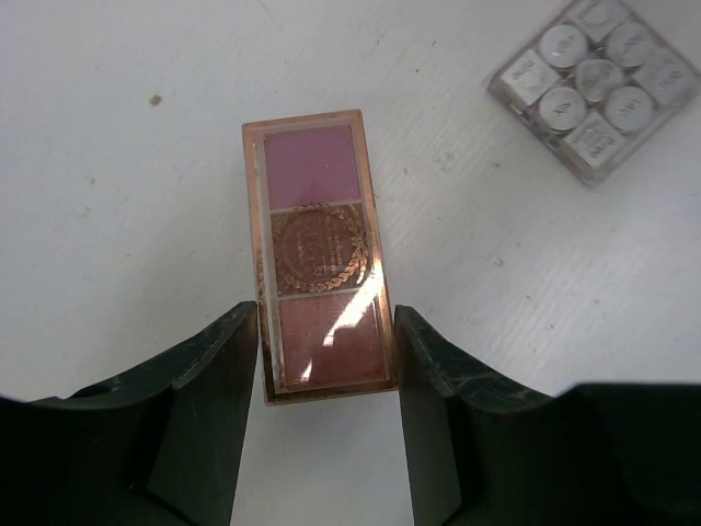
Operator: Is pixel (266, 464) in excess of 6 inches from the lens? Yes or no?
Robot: Yes
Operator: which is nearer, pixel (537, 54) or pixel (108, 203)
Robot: Pixel (537, 54)
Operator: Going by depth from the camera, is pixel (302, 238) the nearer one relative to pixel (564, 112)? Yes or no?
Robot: Yes
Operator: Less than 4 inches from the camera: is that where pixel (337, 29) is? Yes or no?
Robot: No
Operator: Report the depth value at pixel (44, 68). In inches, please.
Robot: 9.3 inches
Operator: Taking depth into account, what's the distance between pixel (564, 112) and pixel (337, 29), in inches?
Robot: 4.7 inches
